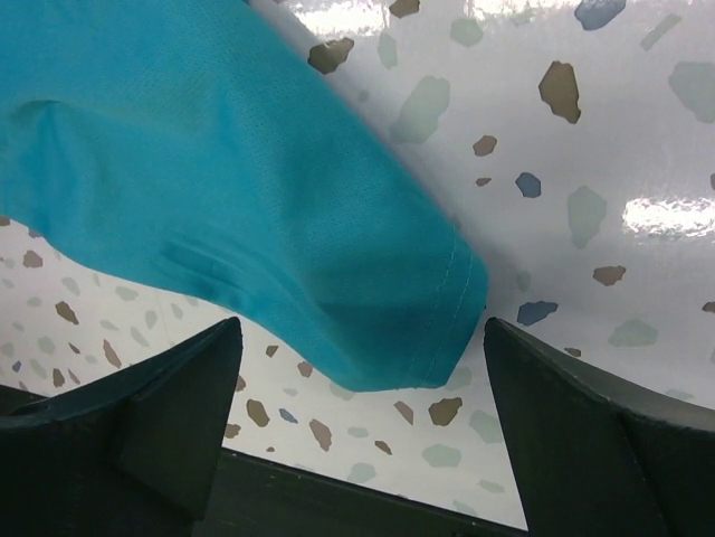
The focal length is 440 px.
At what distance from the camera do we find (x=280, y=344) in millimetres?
224

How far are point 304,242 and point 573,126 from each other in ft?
0.320

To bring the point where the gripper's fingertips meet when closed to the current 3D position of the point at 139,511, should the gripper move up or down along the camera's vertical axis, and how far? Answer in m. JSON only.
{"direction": "down", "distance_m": 0.026}

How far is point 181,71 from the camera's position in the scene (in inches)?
6.00

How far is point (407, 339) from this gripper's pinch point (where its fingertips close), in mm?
25

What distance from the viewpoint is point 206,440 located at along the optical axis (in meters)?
0.115

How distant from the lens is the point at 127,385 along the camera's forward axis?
0.286 ft

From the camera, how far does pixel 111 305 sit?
264 mm

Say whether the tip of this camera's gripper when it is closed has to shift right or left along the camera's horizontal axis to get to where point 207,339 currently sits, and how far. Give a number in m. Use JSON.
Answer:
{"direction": "left", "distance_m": 0.042}

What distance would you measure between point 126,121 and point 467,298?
0.150 meters

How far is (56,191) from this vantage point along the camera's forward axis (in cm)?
19.9

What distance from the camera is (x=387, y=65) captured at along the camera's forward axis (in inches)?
6.10

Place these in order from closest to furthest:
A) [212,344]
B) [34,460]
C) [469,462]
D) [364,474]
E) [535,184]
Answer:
[34,460], [212,344], [535,184], [469,462], [364,474]

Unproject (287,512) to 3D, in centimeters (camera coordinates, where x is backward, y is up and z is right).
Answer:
(-27.0, -14.7, -4.9)

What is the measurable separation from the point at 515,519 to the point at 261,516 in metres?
0.160

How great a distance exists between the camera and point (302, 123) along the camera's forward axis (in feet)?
0.490

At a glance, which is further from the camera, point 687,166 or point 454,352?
point 454,352

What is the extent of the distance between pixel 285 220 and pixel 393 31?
0.075 metres

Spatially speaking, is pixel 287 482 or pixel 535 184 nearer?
pixel 535 184

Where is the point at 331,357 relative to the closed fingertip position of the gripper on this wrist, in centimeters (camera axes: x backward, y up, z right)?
(-2.5, -1.5, -1.3)

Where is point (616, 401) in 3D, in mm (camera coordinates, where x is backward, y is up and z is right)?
(-78, -22, 45)

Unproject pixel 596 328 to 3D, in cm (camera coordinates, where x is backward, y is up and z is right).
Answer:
(-16.3, -2.0, 8.6)

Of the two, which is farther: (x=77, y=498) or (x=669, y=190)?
(x=669, y=190)

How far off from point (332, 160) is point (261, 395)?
14.8 cm

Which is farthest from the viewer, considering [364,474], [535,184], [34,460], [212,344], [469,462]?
[364,474]

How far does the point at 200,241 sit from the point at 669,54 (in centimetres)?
18.1

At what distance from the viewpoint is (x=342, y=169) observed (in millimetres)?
153
